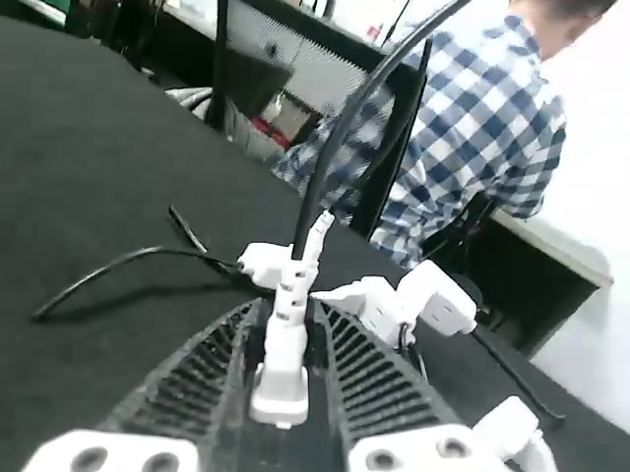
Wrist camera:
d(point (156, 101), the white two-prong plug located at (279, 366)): 46.2 centimeters
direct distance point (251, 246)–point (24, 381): 14.9 centimeters
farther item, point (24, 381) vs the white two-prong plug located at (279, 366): point (24, 381)
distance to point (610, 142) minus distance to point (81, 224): 96.7 centimeters
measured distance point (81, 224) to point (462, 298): 24.1 centimeters
